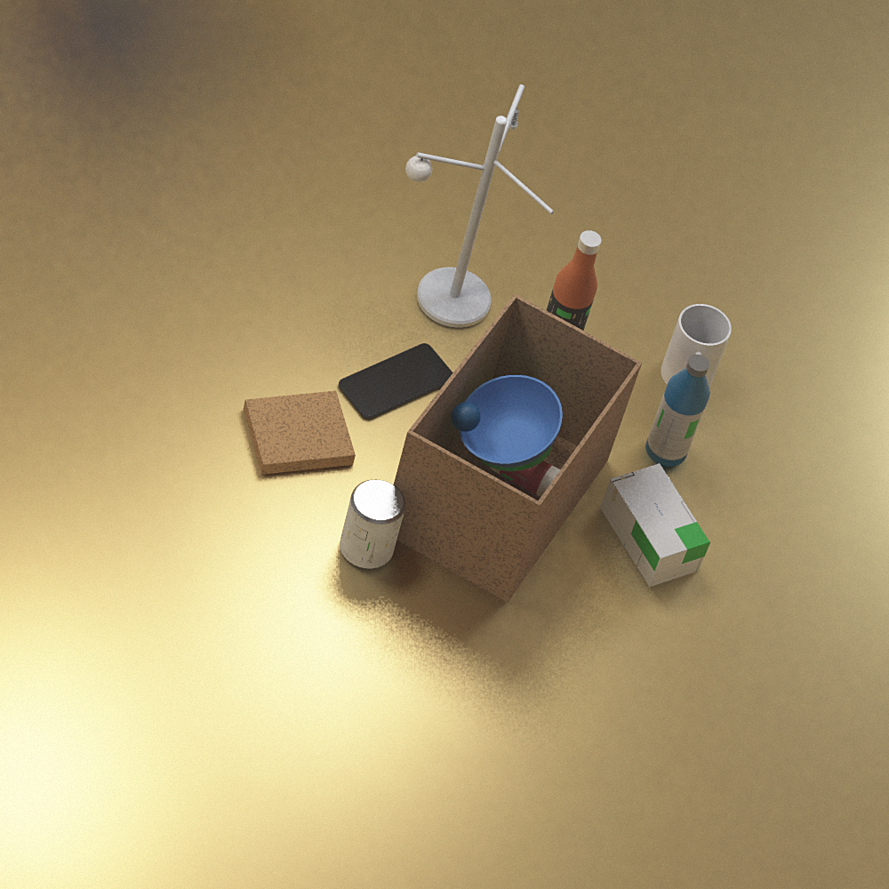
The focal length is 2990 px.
Need depth of the ball at pixel (419, 169) from the camera. Give it in m. Roughly is fine. Tell me briefly.
Answer:
Looks like 4.1 m.
I need to know if the spot at pixel (126, 673) is closer than 5 m to the camera. (Y/N)
Answer:
Y
Depth of the box at pixel (654, 524) from the viewer in m? Roughly is fine. Tell me briefly.
Answer:
Estimated at 4.1 m.
Say the depth of the mug at pixel (697, 339). Give it in m. Roughly is fine. Tell me briefly.
Answer:
Roughly 4.3 m.
Could you estimate how far the spot at pixel (482, 532) is from the camera in m? Roughly is fine. Tell me briefly.
Answer:
Somewhere near 4.0 m.
